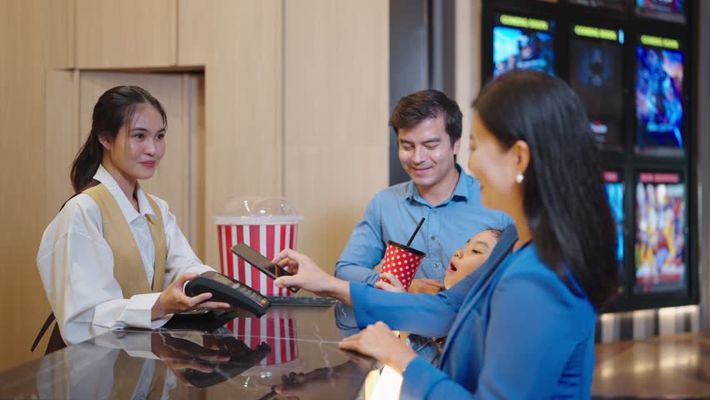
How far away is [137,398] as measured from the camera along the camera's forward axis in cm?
106

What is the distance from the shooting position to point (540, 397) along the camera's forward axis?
1096 millimetres

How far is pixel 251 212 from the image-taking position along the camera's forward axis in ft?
8.99

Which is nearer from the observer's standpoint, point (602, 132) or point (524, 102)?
point (524, 102)

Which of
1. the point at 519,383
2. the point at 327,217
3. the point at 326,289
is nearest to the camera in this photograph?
the point at 519,383

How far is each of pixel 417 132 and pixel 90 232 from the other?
4.23ft

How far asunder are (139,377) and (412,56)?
2.91 metres

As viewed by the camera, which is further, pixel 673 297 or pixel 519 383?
pixel 673 297

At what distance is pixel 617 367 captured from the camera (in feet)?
14.7

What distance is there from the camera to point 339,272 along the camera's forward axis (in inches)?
105

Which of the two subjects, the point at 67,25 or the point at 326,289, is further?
the point at 67,25

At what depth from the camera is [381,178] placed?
374 cm

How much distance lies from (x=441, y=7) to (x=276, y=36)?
97cm

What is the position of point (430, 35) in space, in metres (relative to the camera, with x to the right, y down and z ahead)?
(0.43, -0.94, 3.88)

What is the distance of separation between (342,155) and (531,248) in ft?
8.68

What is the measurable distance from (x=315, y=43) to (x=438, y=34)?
722 millimetres

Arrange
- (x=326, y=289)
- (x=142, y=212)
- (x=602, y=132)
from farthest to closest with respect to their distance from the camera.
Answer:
(x=602, y=132), (x=142, y=212), (x=326, y=289)

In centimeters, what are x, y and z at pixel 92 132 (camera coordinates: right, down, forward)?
(-84, -22, 216)

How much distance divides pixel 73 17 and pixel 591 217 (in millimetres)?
3591

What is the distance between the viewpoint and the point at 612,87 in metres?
4.59

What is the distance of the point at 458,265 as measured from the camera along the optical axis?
1915 millimetres

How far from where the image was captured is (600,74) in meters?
4.55

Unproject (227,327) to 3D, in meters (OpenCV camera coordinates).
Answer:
(-0.32, 0.32, 1.69)
